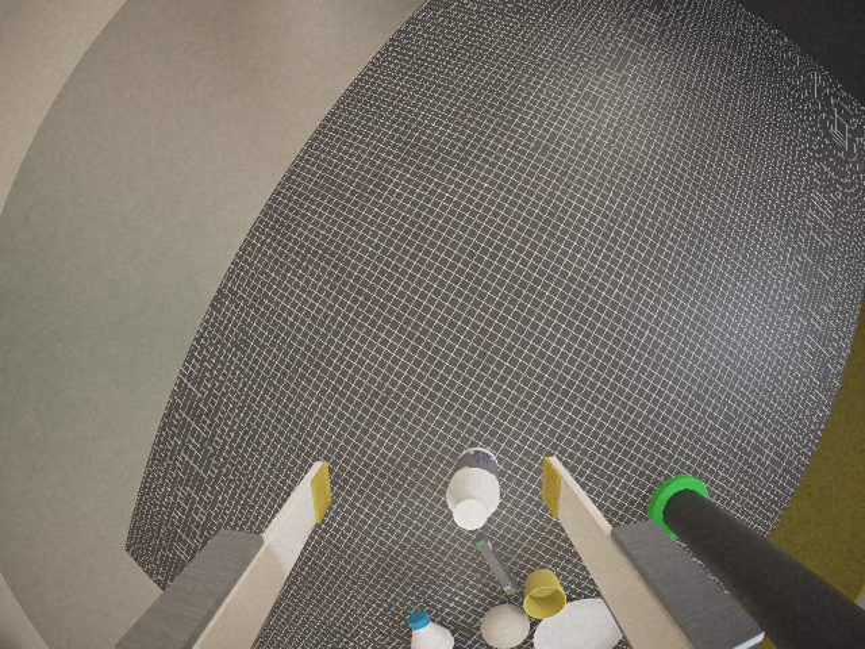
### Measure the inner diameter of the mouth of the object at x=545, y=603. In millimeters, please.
52

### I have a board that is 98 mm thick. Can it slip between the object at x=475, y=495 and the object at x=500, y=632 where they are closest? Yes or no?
yes

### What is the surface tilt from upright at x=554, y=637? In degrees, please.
90

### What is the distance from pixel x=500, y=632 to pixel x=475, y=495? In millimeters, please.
247

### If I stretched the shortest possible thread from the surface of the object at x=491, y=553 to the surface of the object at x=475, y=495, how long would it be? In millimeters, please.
64

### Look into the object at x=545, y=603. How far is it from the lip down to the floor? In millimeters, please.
45

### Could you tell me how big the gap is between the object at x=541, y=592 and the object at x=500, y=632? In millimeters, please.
14

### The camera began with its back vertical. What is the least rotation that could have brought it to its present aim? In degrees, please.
80

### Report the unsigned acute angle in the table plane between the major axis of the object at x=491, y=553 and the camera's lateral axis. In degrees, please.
61

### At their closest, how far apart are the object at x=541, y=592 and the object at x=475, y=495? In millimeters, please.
144

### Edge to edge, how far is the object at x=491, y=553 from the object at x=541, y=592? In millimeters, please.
10

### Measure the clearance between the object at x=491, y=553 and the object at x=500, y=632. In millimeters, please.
18

